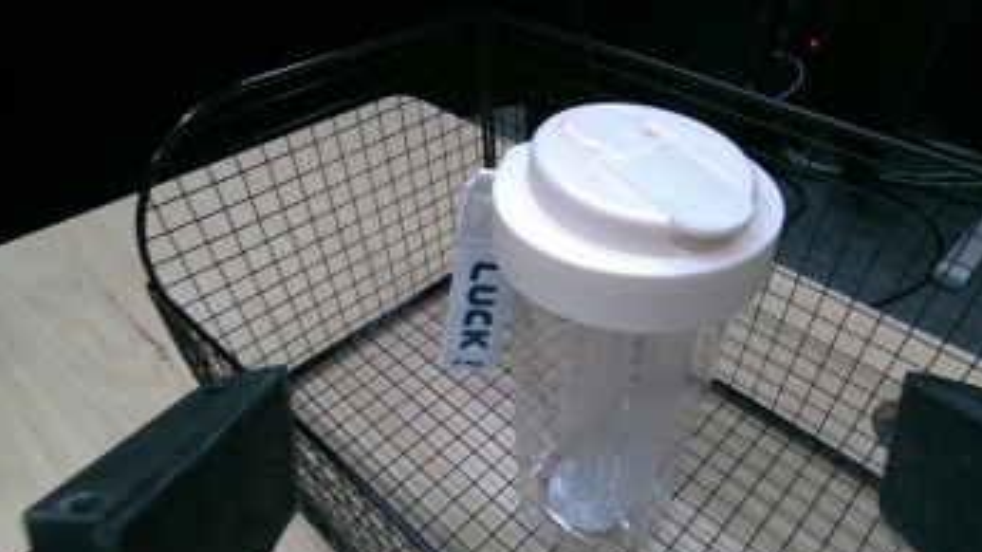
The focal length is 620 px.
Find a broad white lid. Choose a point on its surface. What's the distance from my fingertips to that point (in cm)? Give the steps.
Where the fingertips would meet: pixel (574, 377), depth ≈ 11.2 cm
Broad white lid: pixel (639, 209), depth ≈ 15.4 cm
Forward = object depth - fingertip depth = 15.4 - 11.2 = 4.2 cm
Right of the fingertips ≈ 1.9 cm
Down from the fingertips ≈ -3.9 cm
Total distance = sqrt(forward^2 + right^2 + down^2) = sqrt(4.2^2 + 1.9^2 + (-3.9)^2) = 6.0 cm
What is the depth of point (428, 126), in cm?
58.2
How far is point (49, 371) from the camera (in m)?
0.361
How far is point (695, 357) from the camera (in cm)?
18.5
